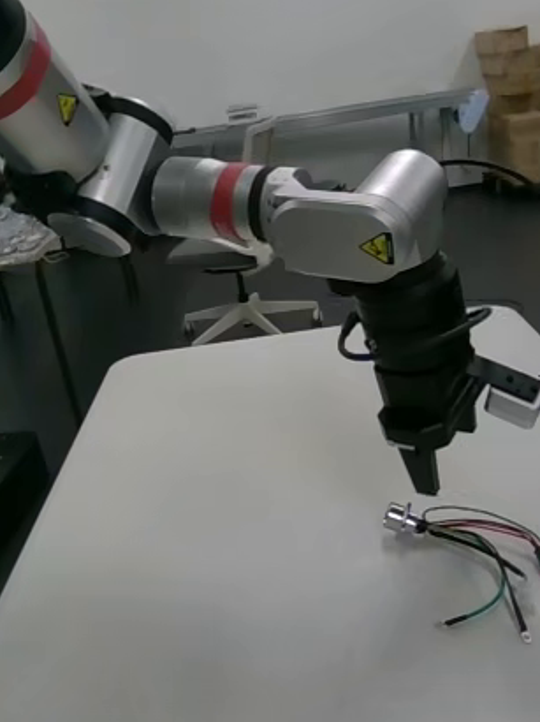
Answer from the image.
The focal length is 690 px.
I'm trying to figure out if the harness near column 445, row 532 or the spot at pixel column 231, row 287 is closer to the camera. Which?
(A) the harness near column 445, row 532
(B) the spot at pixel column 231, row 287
A

